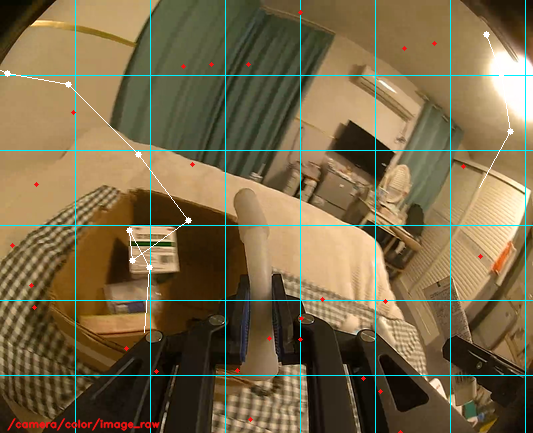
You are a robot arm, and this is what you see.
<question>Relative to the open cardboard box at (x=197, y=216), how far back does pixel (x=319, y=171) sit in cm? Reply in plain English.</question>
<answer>Around 165.7 centimetres, I think.</answer>
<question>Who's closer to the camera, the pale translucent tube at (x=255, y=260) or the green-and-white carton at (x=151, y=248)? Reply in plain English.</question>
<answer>The pale translucent tube is closer.</answer>
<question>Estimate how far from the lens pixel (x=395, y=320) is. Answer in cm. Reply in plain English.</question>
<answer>Roughly 48.6 centimetres from the viewpoint.</answer>
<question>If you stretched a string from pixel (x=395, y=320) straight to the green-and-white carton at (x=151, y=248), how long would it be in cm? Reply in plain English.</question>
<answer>My estimate is 67.4 centimetres.</answer>
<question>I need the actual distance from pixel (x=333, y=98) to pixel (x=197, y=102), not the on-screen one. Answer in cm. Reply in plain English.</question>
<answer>Looks like 145.8 centimetres.</answer>
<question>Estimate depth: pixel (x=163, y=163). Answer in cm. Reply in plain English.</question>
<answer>Its depth is about 62.1 centimetres.</answer>
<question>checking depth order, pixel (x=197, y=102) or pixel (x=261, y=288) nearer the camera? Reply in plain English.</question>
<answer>Pixel (x=261, y=288), by the look of it.</answer>
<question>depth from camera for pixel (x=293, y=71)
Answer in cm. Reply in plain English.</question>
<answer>It's about 178.6 centimetres away.</answer>
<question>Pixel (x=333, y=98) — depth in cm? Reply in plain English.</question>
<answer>Around 184.4 centimetres.</answer>
